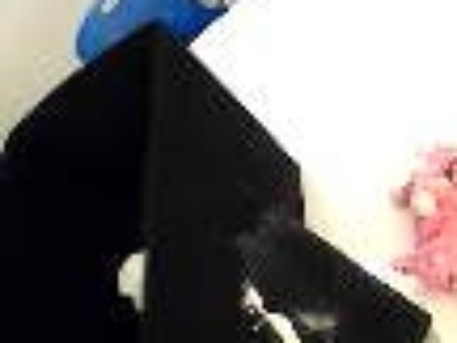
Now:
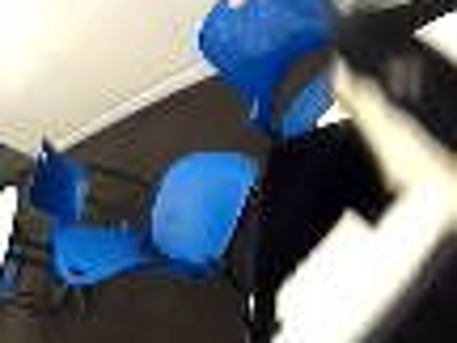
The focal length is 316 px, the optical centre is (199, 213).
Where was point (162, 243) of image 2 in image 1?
hidden
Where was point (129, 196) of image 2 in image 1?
hidden
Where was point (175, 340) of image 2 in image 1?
hidden
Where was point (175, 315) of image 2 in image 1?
hidden
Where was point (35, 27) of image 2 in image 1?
out of view
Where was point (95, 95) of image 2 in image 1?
[23, 98]
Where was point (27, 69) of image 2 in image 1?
out of view
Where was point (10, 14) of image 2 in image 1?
out of view
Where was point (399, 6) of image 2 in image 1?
out of view
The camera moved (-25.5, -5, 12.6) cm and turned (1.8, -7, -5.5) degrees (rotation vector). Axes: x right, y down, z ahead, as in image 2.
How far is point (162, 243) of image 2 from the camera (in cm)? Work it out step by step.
Match in image 1: hidden, so can't triangulate
Estimated depth ≈ 127.5 cm
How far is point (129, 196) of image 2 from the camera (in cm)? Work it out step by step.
Match in image 1: hidden, so can't triangulate
Estimated depth ≈ 254.9 cm
